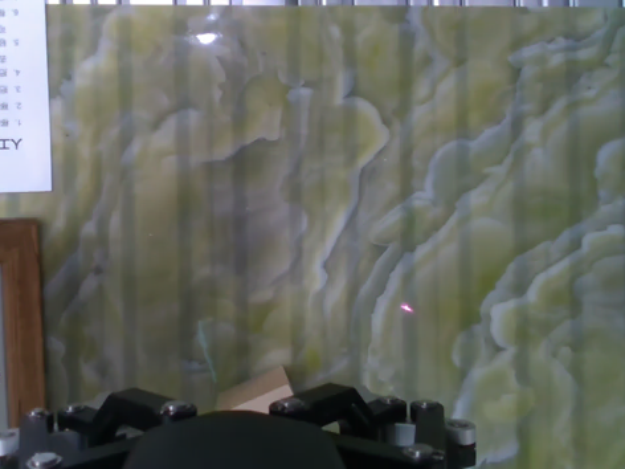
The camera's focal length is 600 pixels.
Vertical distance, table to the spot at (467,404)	0.0 centimetres
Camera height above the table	42.1 centimetres
